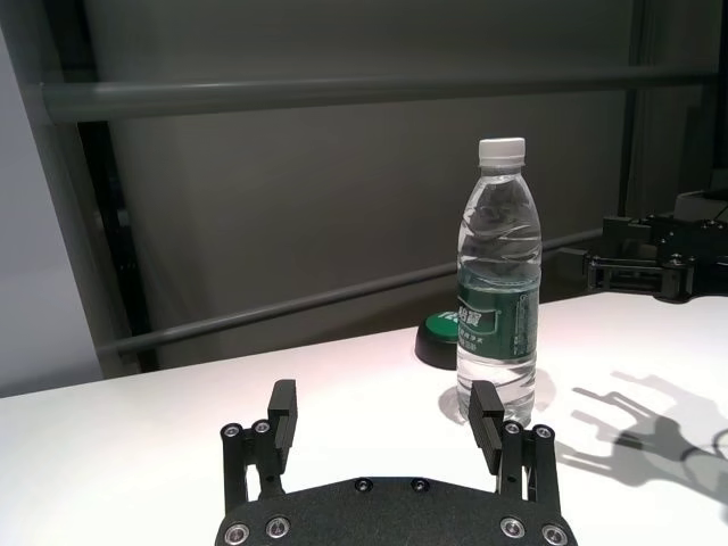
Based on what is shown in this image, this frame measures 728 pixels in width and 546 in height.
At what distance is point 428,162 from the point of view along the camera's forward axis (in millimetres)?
1035

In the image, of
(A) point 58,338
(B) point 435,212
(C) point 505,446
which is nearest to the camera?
(C) point 505,446

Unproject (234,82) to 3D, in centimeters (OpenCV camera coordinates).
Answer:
(-17.9, -27.1, 63.3)

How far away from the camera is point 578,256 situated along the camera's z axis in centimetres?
28.0

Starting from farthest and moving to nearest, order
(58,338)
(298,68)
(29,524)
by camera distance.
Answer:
(298,68) → (58,338) → (29,524)

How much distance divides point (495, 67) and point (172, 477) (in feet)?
3.484

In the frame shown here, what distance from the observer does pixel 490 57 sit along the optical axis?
1.035 m

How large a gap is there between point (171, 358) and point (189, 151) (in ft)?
1.390

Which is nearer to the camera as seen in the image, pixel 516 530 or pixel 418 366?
pixel 516 530

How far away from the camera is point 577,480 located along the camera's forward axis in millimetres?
300

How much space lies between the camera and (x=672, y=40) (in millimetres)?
1254

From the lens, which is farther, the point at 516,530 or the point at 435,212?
the point at 435,212

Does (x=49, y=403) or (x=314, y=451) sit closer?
(x=314, y=451)

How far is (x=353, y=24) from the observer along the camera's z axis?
89.1 cm

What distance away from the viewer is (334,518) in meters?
0.099

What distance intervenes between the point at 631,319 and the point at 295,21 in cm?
76.9

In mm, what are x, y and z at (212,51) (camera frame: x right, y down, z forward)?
(-269, -401, 805)

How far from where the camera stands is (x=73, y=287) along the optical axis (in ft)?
1.564

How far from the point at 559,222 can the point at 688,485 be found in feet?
3.507

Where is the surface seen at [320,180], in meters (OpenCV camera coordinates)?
(-0.084, -0.194, 0.939)

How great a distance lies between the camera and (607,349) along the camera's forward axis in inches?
18.43

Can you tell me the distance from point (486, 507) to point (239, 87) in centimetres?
64.9

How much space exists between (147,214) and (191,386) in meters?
0.484
